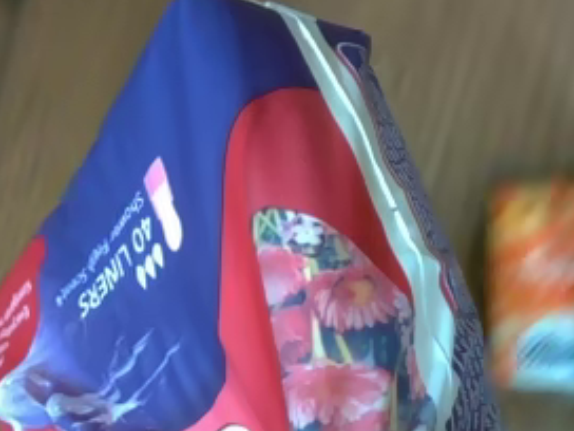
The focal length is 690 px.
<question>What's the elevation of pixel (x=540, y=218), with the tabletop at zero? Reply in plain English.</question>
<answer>Pixel (x=540, y=218) is 0.025 metres above the tabletop.</answer>
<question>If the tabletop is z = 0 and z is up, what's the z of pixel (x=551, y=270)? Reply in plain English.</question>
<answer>Pixel (x=551, y=270) is 0.025 metres above the tabletop.</answer>
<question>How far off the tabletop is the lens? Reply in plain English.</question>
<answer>The lens's height over the tabletop is 0.278 metres.</answer>
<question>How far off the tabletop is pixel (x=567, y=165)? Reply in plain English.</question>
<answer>Relative to the tabletop, the height of pixel (x=567, y=165) is 0.000 metres.</answer>
